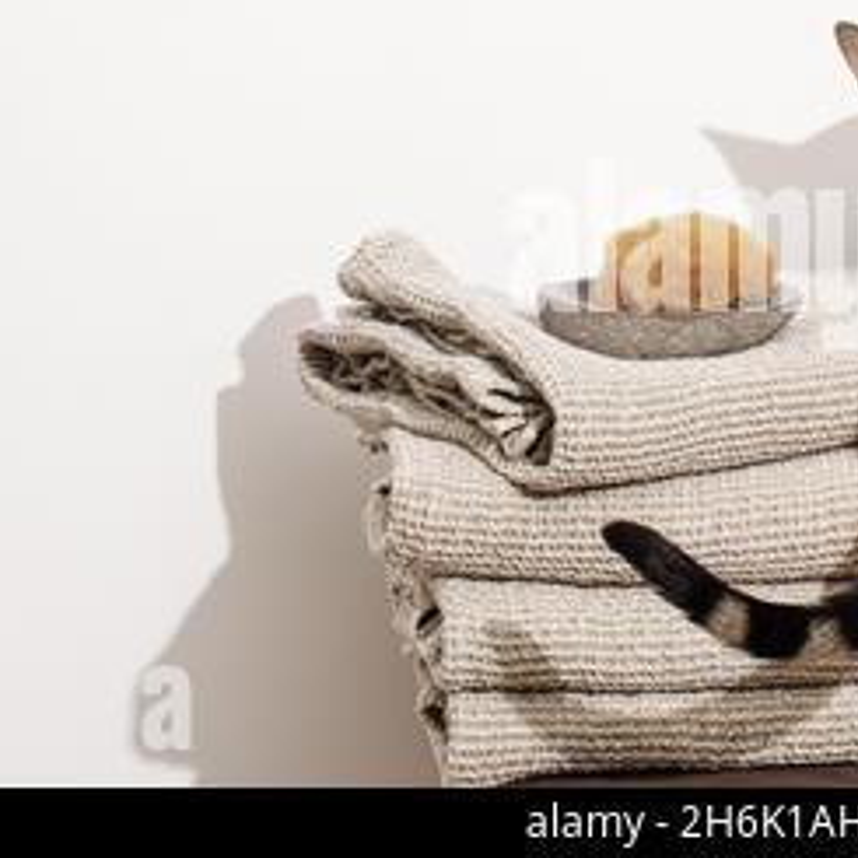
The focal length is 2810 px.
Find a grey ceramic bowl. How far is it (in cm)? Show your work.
Position in the image: (660, 323)
Opposite edges: (541, 320), (782, 327)
Size in pixels = sqrt((782 - 541)^2 + (327 - 320)^2) = 241 px
Physical size ≈ 12.3 cm
Depth = focal length * physical size / size in pixels = 2810 * 12.3 / 241 = 143.4 cm
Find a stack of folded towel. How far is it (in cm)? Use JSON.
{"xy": [667, 467], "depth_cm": 136.0}
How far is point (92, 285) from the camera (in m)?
1.677
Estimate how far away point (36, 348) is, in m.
1.684
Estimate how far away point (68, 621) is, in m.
1.708
